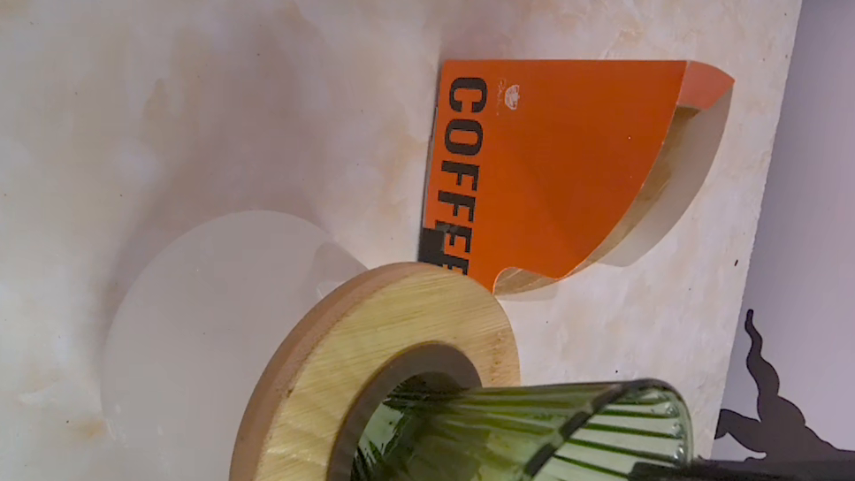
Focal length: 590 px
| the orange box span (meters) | 0.123 |
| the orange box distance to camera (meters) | 0.239 |
